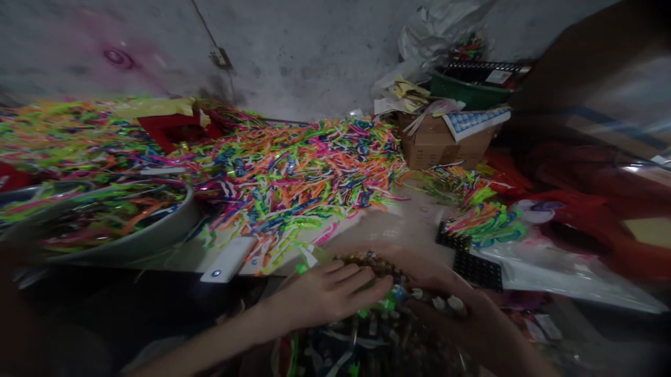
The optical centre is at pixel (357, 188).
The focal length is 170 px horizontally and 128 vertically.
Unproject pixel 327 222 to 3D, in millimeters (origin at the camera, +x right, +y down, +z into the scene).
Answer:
(-109, 163, 594)

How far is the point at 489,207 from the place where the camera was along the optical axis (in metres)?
0.442

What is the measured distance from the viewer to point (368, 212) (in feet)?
2.083

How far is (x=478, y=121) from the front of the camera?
0.650m

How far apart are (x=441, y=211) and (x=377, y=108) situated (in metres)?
0.666

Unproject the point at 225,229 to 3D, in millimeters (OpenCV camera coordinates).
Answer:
(-452, 183, 562)

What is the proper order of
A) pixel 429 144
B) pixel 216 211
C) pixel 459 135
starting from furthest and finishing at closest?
pixel 429 144
pixel 459 135
pixel 216 211

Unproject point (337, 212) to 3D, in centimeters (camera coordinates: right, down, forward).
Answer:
(-7.6, 11.7, 62.0)

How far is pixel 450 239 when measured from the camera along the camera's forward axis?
540mm

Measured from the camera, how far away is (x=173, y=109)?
0.736m

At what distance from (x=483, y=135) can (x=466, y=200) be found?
38.3cm

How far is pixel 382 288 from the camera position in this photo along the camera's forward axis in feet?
0.567

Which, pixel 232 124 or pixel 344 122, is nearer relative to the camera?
pixel 344 122

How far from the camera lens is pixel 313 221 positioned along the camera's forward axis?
0.586 meters

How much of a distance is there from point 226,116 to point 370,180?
109.5 cm

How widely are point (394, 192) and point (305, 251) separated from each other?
24.03 inches

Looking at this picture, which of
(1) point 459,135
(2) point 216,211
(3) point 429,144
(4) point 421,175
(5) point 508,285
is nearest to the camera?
(5) point 508,285

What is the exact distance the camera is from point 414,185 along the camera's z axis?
0.798 m

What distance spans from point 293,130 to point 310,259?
822 millimetres

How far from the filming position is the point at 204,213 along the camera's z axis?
625 millimetres

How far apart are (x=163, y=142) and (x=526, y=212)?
1571 mm

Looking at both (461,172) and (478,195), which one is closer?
(478,195)
